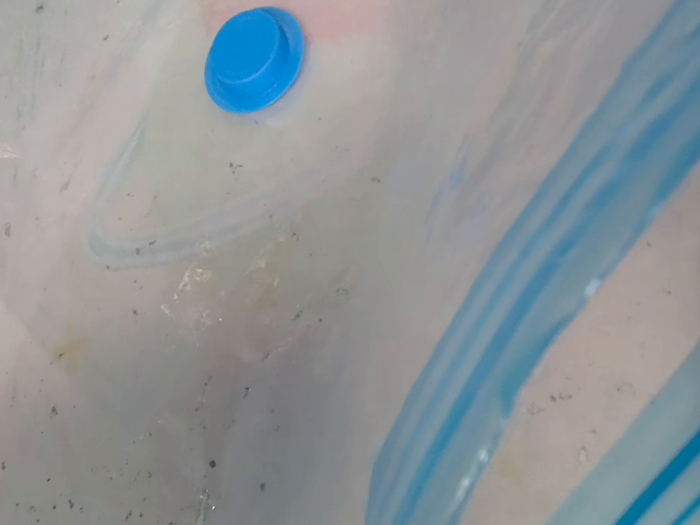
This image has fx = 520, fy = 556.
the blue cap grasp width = 1.6 in
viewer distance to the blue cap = 9.0 in
